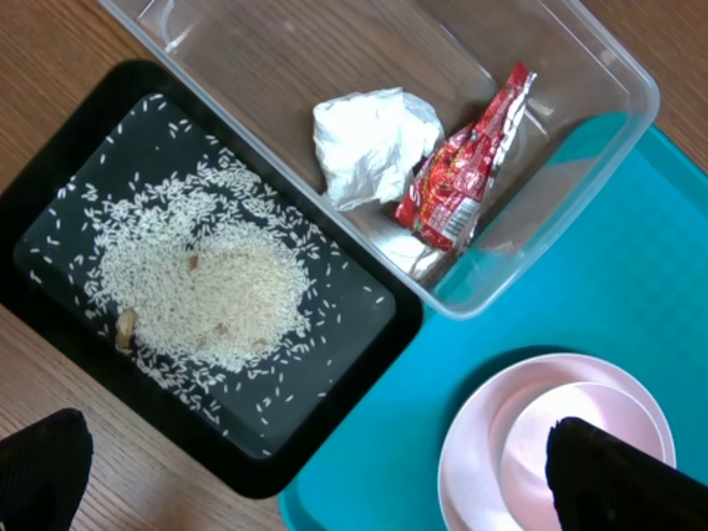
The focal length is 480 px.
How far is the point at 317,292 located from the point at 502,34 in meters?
0.221

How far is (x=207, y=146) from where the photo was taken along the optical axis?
1.139 feet

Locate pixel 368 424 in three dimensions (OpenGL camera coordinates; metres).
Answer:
(0.010, -0.122, -0.370)

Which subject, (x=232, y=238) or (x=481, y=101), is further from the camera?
(x=481, y=101)

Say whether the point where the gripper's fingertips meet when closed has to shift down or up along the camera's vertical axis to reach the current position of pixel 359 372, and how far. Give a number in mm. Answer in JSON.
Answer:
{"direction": "down", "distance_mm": 47}

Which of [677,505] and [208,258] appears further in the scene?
[208,258]

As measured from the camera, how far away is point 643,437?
38.6cm

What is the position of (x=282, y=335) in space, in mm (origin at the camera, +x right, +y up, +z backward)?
(-54, -53, -358)

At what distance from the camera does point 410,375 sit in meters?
0.373

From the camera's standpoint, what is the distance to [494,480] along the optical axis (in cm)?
38.4

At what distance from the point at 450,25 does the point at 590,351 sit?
0.276 metres

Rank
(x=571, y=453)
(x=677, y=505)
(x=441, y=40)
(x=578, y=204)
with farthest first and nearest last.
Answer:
1. (x=441, y=40)
2. (x=578, y=204)
3. (x=571, y=453)
4. (x=677, y=505)

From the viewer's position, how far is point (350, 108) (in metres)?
0.313

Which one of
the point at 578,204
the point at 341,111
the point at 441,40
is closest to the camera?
the point at 578,204

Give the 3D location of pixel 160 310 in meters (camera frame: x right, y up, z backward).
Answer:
(-0.144, -0.033, -0.345)

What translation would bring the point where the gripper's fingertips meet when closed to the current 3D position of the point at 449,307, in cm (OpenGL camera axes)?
(6.2, 1.0, -18.9)

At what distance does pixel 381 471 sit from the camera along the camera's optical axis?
373 mm

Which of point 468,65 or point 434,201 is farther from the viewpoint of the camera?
point 468,65

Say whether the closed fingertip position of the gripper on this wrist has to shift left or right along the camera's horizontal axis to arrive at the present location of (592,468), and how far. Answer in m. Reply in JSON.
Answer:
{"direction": "right", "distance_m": 0.048}

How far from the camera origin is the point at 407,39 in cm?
36.6

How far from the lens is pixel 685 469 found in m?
0.407

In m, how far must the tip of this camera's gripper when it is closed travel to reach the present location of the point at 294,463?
0.278

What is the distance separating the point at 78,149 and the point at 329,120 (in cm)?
17.8

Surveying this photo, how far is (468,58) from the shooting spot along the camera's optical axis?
0.373m

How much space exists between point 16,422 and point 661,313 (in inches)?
20.04

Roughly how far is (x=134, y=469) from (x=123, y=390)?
0.067 meters

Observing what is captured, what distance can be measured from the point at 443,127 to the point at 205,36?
0.186 m
